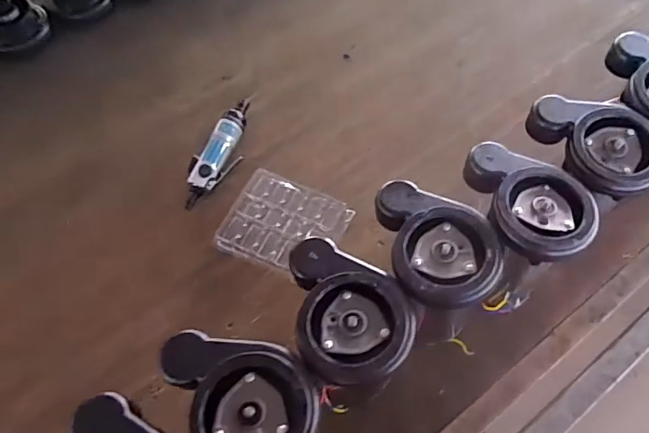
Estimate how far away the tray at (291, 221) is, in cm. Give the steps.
Endpoints: (237, 197), (340, 240)
Actual size: about 16.8 cm
Size in the image = sqrt((340 - 237)^2 + (240 - 197)^2) = 112 px
Focal length: about 480 px
Distance = focal length * actual size / size in the image = 480 * 16.8 / 112 = 72.0 cm
